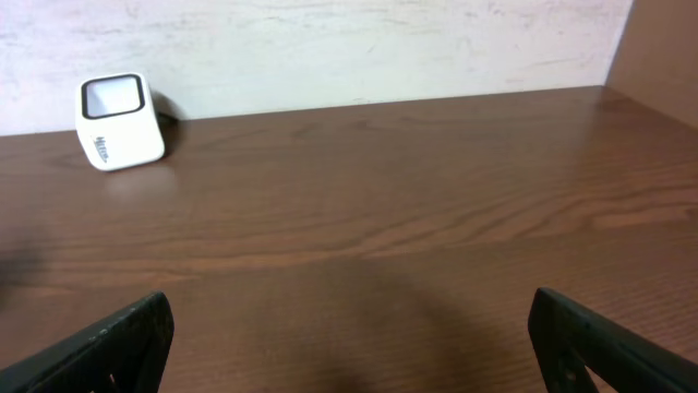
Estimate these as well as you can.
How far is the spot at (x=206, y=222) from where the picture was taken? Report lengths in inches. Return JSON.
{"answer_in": 14.1}
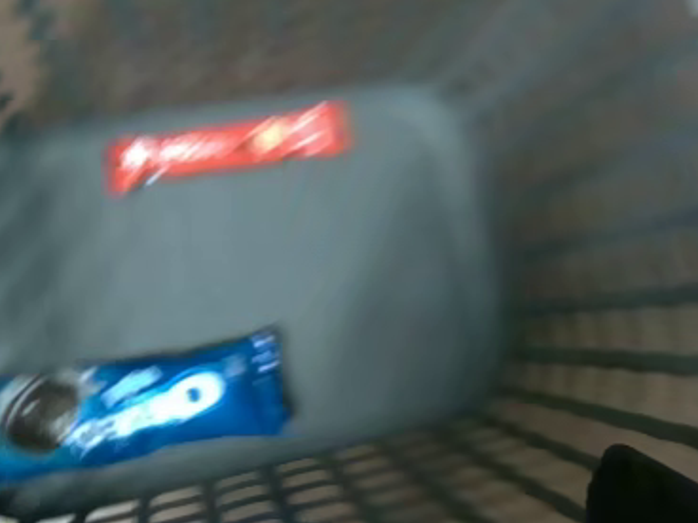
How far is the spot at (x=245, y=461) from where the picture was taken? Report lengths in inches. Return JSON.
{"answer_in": 14.6}
